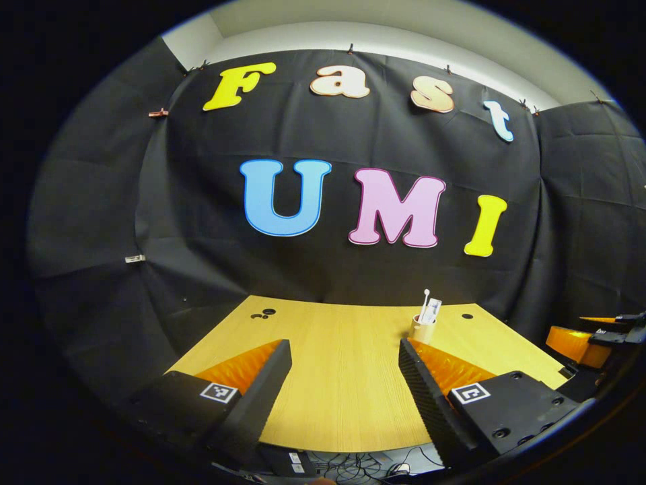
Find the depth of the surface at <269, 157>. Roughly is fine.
24 inches.
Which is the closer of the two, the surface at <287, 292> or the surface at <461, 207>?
The surface at <461, 207>.
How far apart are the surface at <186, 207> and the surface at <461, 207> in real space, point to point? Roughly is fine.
38 inches.
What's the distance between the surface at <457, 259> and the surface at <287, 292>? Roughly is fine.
25 inches.
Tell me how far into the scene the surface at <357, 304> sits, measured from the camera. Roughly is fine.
30 inches.
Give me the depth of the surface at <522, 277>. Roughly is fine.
25 inches.
